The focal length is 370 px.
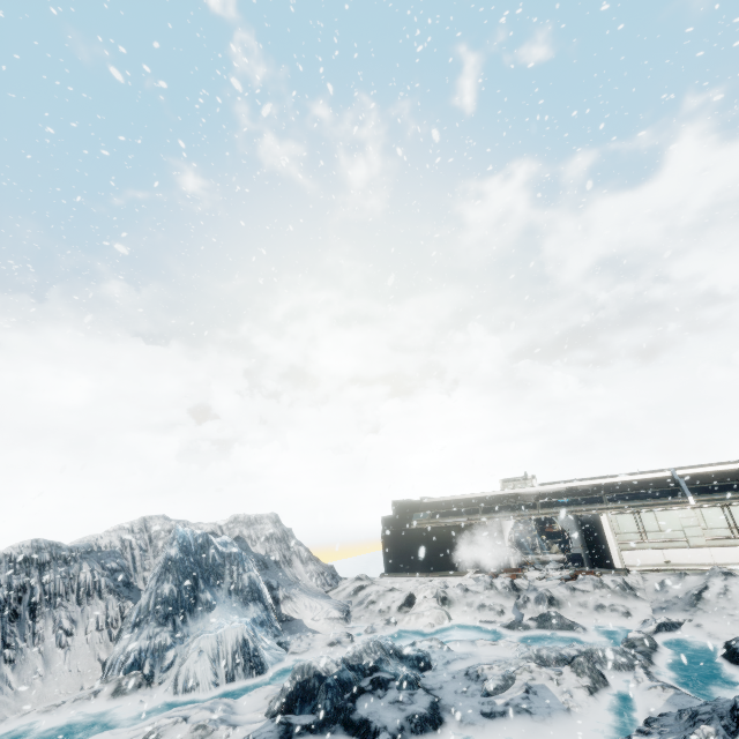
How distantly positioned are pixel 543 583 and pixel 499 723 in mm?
12370

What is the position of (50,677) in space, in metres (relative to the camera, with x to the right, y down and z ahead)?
(-11.46, 11.04, 13.26)

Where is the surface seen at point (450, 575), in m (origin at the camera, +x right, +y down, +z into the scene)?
(4.99, 12.65, 22.67)

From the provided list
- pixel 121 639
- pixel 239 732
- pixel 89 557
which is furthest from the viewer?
pixel 89 557

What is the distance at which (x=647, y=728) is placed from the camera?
7816mm

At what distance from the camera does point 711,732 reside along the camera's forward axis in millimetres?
6633

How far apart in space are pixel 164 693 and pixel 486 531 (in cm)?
1786

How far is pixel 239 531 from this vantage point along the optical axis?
2405 cm

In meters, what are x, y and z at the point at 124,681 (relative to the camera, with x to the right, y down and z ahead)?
(-8.41, 10.71, 12.67)

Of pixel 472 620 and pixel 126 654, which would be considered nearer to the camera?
pixel 126 654

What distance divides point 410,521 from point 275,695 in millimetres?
16486

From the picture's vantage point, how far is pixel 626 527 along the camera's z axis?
764 inches

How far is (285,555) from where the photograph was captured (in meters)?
23.4

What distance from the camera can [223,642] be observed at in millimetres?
13516

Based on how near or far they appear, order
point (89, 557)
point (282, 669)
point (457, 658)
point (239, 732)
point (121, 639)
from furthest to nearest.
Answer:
1. point (89, 557)
2. point (121, 639)
3. point (282, 669)
4. point (457, 658)
5. point (239, 732)

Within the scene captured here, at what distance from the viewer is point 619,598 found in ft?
52.4

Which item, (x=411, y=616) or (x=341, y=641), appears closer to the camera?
(x=341, y=641)

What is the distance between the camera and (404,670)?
1127 cm

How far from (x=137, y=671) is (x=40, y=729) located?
8.75 ft

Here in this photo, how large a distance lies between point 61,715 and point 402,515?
19.8 meters

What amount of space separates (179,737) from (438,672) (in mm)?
7306

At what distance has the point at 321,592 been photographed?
868 inches

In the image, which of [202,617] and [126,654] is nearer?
[126,654]
